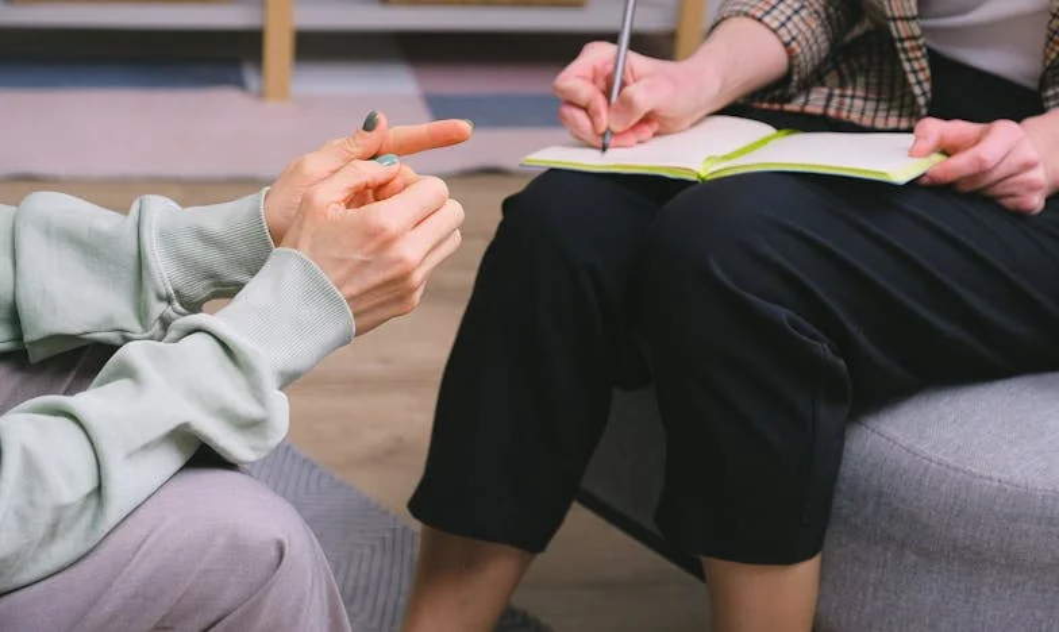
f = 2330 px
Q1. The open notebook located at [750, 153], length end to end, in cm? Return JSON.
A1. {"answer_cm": 30}

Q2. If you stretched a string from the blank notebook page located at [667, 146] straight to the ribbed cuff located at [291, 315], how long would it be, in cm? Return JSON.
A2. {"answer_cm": 46}

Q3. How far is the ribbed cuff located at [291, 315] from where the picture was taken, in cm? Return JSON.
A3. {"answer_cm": 135}

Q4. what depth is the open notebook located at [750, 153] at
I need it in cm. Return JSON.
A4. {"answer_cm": 171}

